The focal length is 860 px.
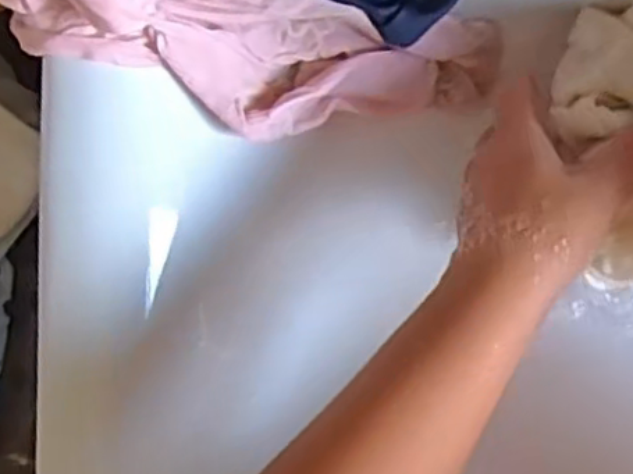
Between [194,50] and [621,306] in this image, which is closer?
[194,50]

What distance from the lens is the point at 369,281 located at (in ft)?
1.479

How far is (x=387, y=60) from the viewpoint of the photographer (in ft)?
1.363

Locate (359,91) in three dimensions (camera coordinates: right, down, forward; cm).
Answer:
(2.2, -7.1, 41.7)

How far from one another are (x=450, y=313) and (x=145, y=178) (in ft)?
0.531

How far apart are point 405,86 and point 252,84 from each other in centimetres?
8.2

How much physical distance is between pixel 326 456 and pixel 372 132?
19.7 cm

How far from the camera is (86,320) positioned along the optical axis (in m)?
0.396

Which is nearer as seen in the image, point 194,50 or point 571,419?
point 194,50

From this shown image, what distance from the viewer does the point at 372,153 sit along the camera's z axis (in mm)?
443

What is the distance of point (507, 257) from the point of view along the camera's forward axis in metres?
0.321

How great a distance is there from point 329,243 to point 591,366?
149mm

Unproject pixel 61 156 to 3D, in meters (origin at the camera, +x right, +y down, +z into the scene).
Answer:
(-0.107, -0.035, 0.378)

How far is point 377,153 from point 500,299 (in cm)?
14.9

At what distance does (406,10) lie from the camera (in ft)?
0.984

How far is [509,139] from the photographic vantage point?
0.359 metres

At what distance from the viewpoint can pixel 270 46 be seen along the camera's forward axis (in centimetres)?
40.0

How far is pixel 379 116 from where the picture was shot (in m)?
0.439

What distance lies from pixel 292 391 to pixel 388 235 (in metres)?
0.095

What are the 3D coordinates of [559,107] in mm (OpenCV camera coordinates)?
(115, -61, 392)
